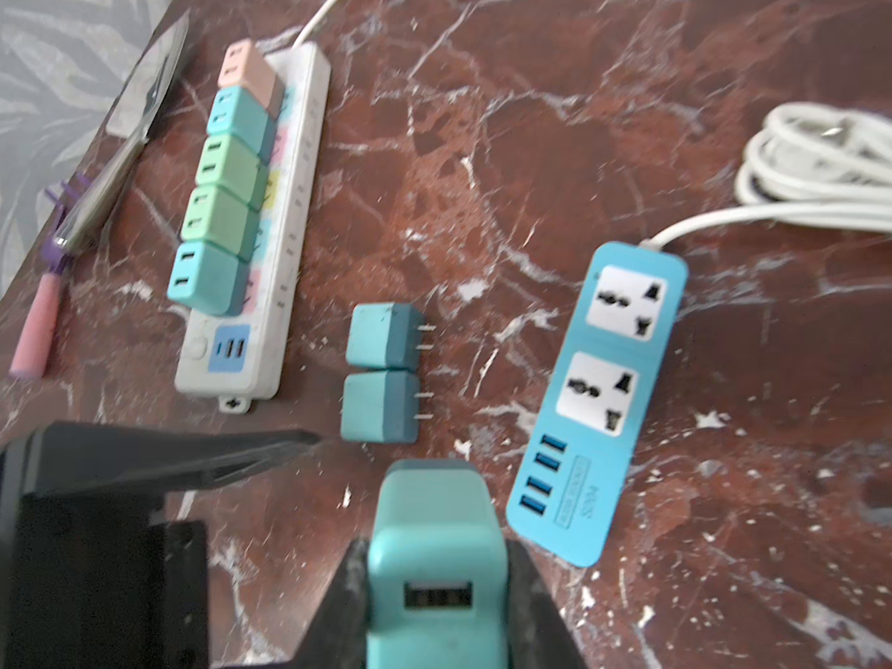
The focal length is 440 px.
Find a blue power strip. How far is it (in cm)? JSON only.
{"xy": [587, 427], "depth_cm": 23.0}
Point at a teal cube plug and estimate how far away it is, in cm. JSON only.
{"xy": [385, 333], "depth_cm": 29.1}
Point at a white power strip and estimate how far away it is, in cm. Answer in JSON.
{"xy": [230, 365], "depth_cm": 32.5}
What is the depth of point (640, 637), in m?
0.221
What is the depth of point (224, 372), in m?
0.325
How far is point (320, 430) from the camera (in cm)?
31.9
